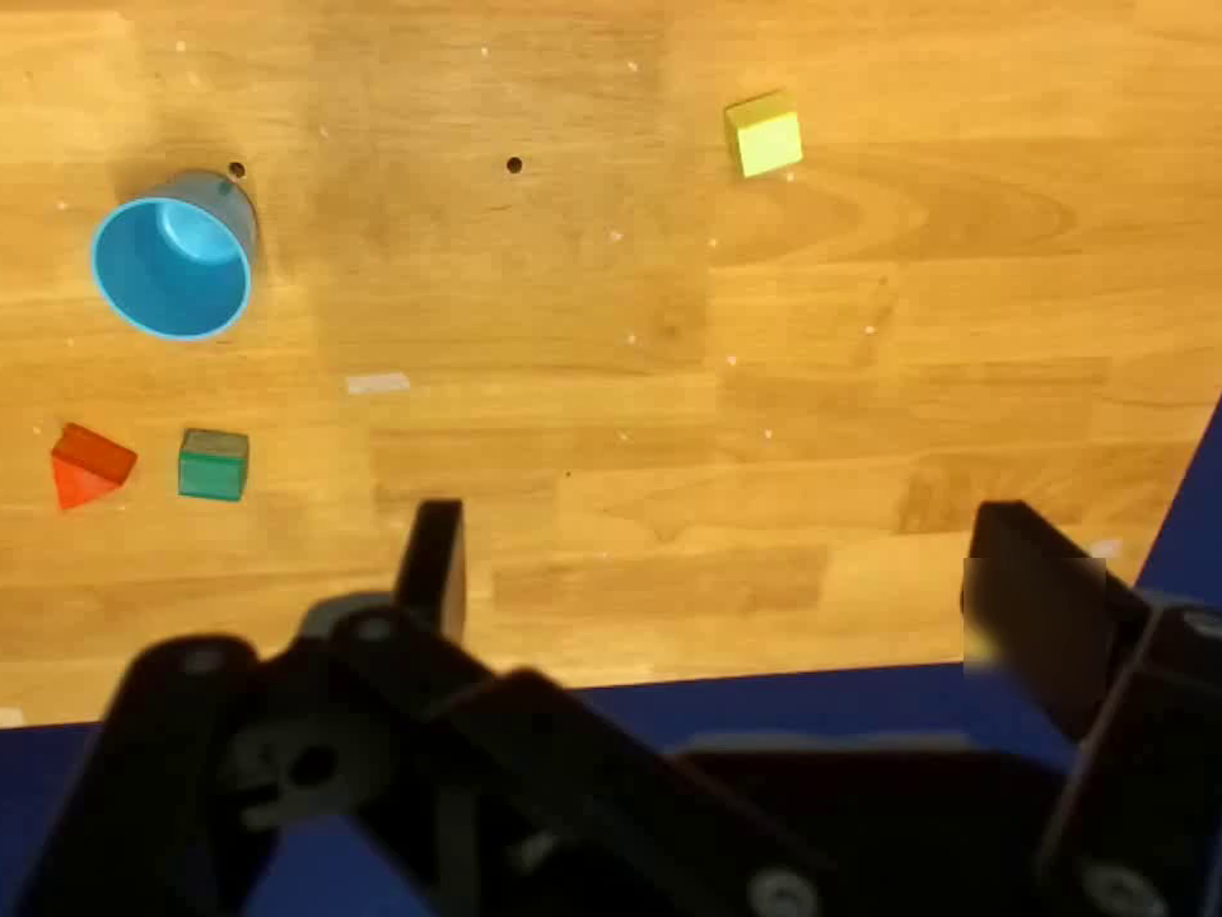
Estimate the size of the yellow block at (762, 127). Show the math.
Real span ≈ 3.9 cm
Edge pixels: (754, 99), (775, 169)
Apparent span = √((775 - 754)² + (169 - 99)²) = 73 px
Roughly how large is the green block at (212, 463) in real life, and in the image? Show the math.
Real span ≈ 4.3 cm
Edge pixels: (209, 499), (216, 431)
Apparent span = √((216 - 209)² + (499 - 431)²) = 68 px
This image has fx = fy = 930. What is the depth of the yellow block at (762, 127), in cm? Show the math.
Distance from the camera = focal length · real span / apparent span = 930 · 3.9 / 73 = 49.7 cm
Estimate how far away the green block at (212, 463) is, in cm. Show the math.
Distance from the camera = focal length · real span / apparent span = 930 · 4.3 / 68 = 58.8 cm
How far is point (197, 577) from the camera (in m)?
0.661
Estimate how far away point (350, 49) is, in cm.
49.0
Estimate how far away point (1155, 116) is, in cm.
54.5
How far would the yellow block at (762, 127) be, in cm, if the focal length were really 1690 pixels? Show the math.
Distance from the camera = focal length · real span / apparent span = 1690 · 3.9 / 73 = 90.3 cm
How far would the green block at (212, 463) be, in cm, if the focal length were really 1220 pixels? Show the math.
Distance from the camera = focal length · real span / apparent span = 1220 · 4.3 / 68 = 77.1 cm
